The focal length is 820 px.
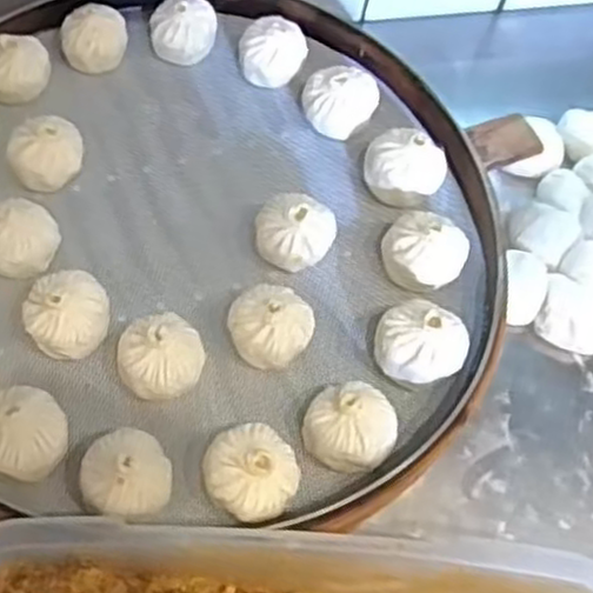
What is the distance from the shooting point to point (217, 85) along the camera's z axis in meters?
0.728

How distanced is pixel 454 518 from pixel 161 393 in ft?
0.816

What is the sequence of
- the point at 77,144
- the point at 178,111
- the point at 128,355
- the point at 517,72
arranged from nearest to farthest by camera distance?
the point at 128,355
the point at 77,144
the point at 178,111
the point at 517,72

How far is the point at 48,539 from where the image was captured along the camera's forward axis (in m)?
0.476

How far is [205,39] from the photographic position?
719mm

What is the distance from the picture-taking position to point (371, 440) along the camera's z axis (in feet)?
1.812

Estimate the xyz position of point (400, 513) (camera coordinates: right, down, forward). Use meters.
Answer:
(0.076, 0.164, 0.650)

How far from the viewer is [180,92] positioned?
723mm

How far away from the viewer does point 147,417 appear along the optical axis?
0.587 m

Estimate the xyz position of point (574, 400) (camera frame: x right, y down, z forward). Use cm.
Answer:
(22.0, 8.3, 70.8)

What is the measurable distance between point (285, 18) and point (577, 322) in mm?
354

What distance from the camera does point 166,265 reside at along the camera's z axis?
64.7 centimetres

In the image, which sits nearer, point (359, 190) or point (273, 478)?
point (273, 478)

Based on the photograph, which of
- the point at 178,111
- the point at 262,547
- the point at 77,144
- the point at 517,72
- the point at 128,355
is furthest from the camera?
the point at 517,72

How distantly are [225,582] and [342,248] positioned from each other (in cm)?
26.8

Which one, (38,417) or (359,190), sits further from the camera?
(359,190)

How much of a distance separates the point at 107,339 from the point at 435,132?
0.323 meters

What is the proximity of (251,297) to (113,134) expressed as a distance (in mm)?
216

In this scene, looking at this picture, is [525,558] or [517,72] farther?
[517,72]

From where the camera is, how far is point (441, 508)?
65.4cm

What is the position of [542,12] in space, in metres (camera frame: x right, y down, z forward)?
(0.265, -0.311, 0.931)

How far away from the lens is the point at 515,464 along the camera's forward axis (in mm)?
676

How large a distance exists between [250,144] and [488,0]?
0.359 meters
